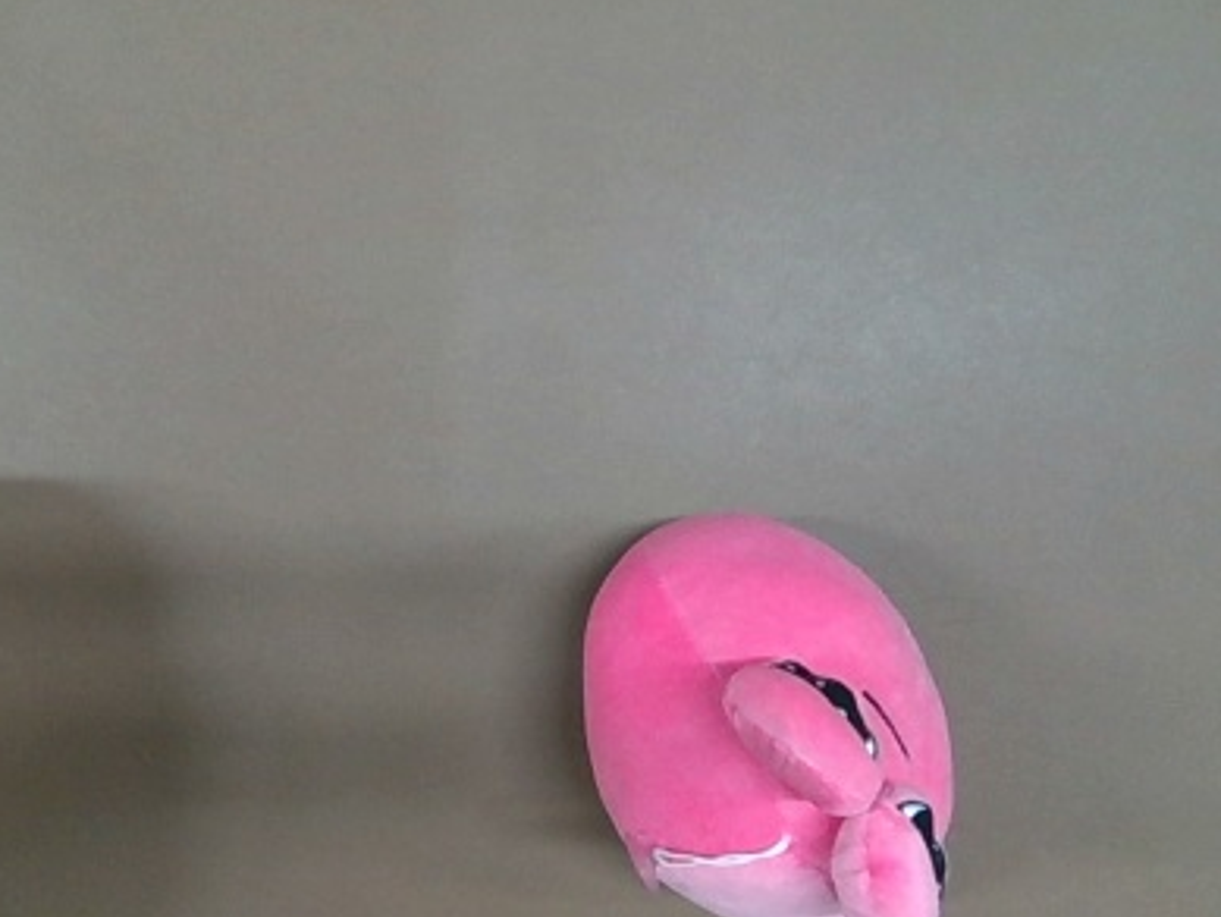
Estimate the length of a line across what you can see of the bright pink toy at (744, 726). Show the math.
True size ≈ 15.0 cm
Opposite edges: (584, 709), (949, 748)
Size in pixels = √((949 − 584)² + (748 − 709)²) = 367 px
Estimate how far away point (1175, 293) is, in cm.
56.5
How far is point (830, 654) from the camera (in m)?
0.464
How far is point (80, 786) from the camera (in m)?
0.623
